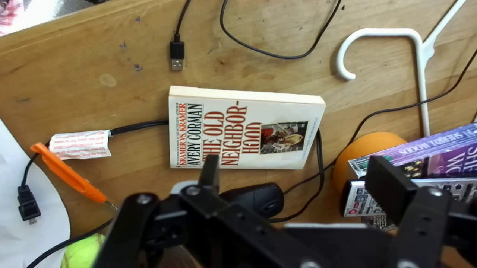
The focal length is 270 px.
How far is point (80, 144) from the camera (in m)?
0.306
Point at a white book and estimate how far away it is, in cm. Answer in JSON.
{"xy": [224, 126], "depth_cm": 31.7}
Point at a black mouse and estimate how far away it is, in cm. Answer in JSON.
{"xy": [257, 199], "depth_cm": 38.0}
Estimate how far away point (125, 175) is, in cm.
36.2
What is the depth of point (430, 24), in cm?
32.1
